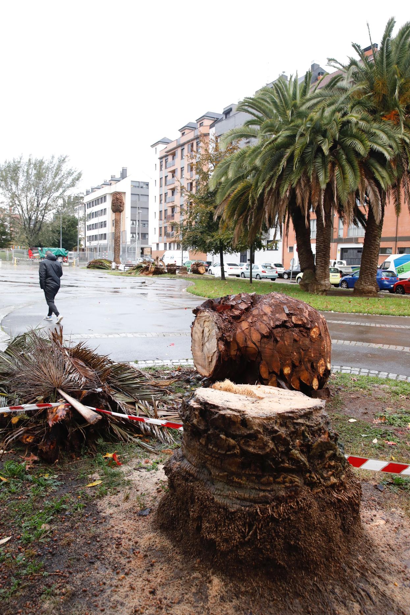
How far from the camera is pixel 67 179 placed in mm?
66457

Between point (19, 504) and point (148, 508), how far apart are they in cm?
81

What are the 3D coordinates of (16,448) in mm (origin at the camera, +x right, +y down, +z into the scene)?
(-1514, 1131, 3836)

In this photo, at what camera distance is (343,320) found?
13389 mm

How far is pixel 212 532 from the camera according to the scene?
2.35 m

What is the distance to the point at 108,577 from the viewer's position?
7.67ft

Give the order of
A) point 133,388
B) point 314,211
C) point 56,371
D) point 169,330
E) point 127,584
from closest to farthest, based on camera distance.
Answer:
point 127,584 → point 56,371 → point 133,388 → point 169,330 → point 314,211

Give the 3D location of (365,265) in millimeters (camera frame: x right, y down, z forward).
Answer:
(7453, -1920, 22324)

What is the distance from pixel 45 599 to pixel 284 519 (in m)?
1.16

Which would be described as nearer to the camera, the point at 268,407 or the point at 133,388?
the point at 268,407

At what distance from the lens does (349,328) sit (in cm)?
1164

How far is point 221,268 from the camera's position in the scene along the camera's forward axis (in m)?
35.5

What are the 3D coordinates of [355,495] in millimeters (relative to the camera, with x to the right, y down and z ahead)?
(805, 1011, 2565)

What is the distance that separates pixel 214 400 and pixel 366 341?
8053 mm

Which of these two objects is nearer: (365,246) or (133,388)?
(133,388)

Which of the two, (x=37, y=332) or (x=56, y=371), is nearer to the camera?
(x=56, y=371)

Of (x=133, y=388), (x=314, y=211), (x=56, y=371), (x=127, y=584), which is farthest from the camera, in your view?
(x=314, y=211)

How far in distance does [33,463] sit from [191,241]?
33694 millimetres

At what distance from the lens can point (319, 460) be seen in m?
2.43

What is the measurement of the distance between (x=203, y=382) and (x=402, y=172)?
58.3 ft

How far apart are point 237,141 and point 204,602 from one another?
26182mm

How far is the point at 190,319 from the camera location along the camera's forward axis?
12613mm

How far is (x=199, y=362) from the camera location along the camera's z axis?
534 cm
